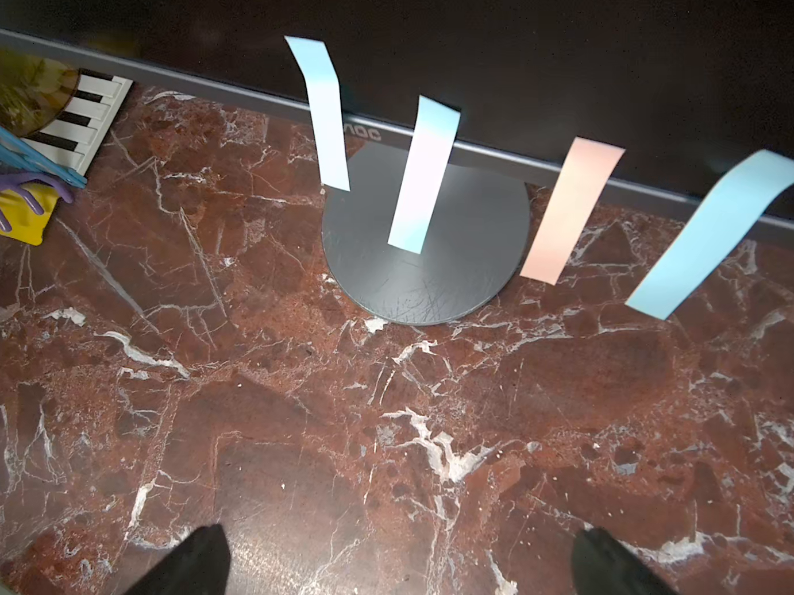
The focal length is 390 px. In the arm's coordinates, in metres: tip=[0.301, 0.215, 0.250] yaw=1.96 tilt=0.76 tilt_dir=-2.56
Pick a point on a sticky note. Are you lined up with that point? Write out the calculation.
Sticky note: pixel (733, 205)
Going straight down, the gripper lands at: (449, 469)
Gap right in the image ≈ 0.120 m
Gap up in the image ≈ 0.103 m
Image right, in the arm's axes = (cos(yaw), sin(yaw)) = (cos(1.96), sin(1.96)) = (-0.379, 0.925)
Image up, in the arm's axes = (-sin(yaw), cos(yaw)) = (-0.925, -0.379)
Move = gap right · image right + gap up · image up = 0.120 · (-0.379, 0.925) + 0.103 · (-0.925, -0.379) = (-0.141, 0.072) m
Goal = tip + move = (0.301, 0.215) + (-0.141, 0.072) = (0.160, 0.287) m
Length of the move = √((-0.141)² + 0.072²) = 0.158 m
Lined up (within 0.02 m)? 0.158 ≥ 0.02, so no
